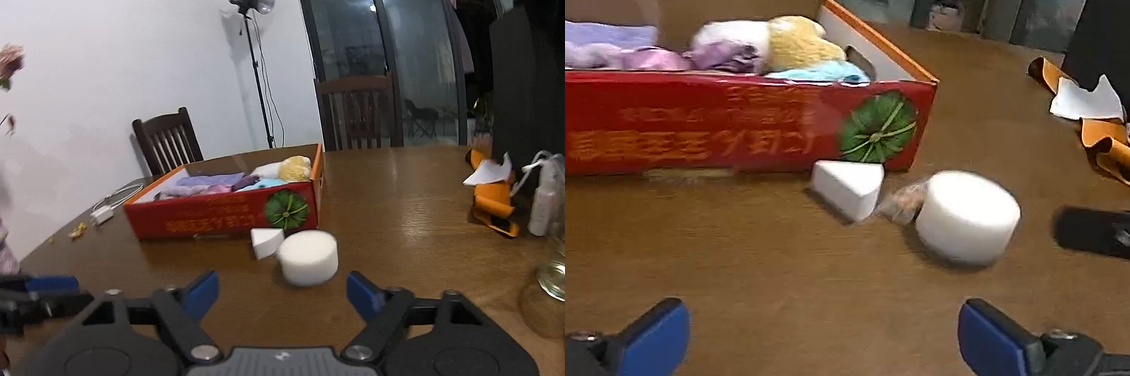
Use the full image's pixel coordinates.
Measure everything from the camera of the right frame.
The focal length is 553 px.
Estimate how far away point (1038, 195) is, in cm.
41.5
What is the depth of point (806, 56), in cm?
44.2
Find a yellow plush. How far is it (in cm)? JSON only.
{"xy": [799, 42], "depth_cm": 45.2}
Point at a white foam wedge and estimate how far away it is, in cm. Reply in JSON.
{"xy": [848, 188], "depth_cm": 33.2}
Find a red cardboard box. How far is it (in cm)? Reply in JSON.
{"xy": [681, 123], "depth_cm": 31.5}
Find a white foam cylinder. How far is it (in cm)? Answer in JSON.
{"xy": [966, 219], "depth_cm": 30.9}
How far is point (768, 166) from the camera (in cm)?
35.6
